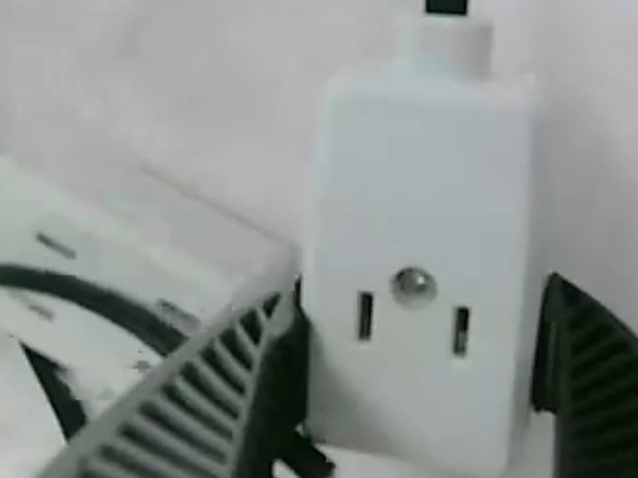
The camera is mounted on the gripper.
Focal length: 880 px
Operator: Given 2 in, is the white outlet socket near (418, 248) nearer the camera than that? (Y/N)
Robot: N
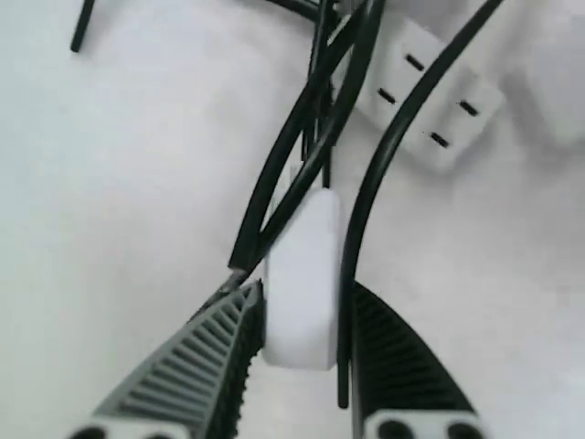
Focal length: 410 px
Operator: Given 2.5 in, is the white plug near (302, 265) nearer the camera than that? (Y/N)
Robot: N
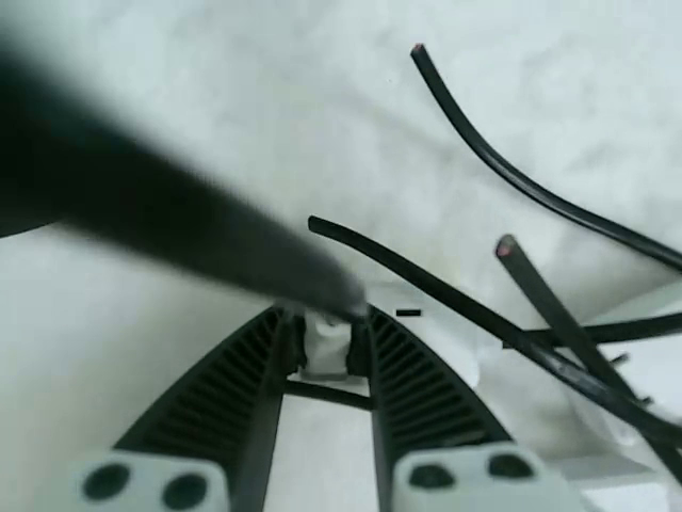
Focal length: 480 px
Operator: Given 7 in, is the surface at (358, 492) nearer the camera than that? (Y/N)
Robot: Y
